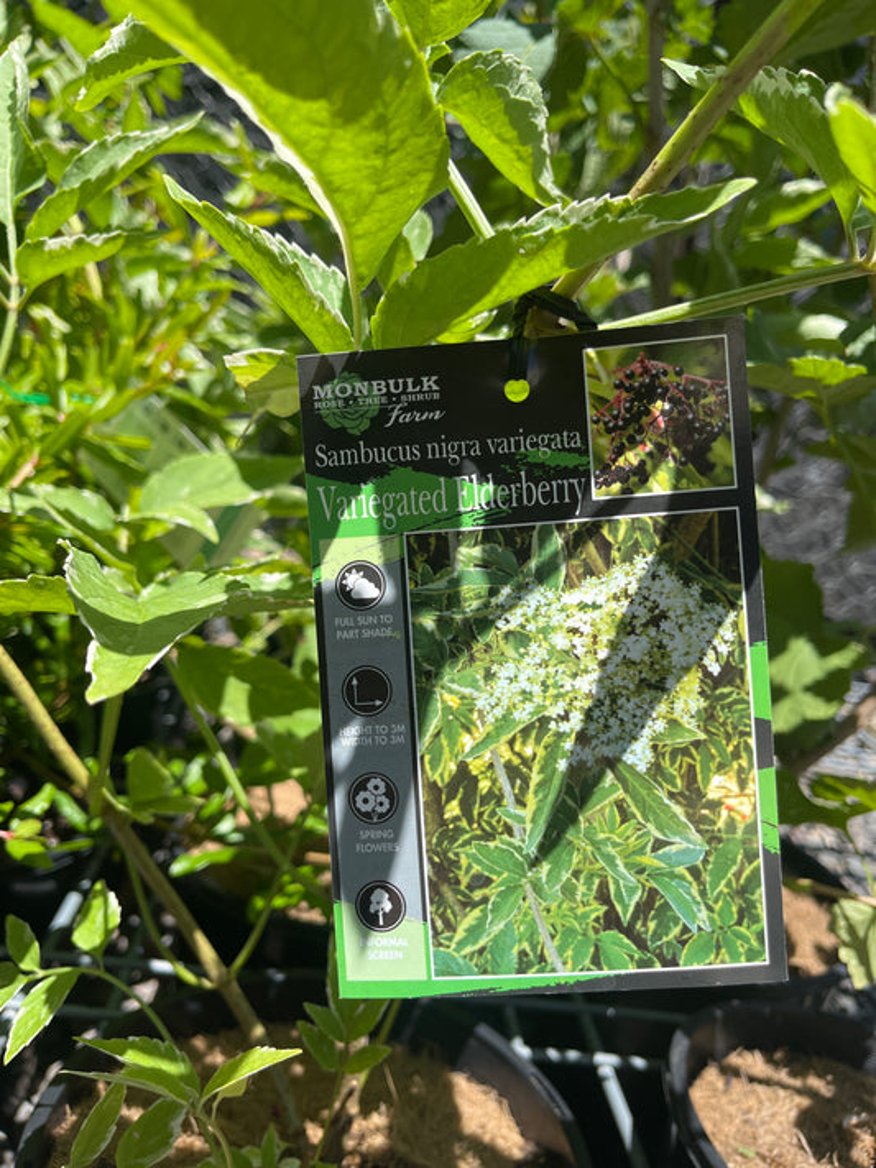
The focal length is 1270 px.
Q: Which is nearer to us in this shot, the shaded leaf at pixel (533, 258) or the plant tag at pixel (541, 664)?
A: the shaded leaf
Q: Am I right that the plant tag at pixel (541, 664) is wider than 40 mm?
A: yes
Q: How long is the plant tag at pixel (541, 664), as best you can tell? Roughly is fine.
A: 140 mm
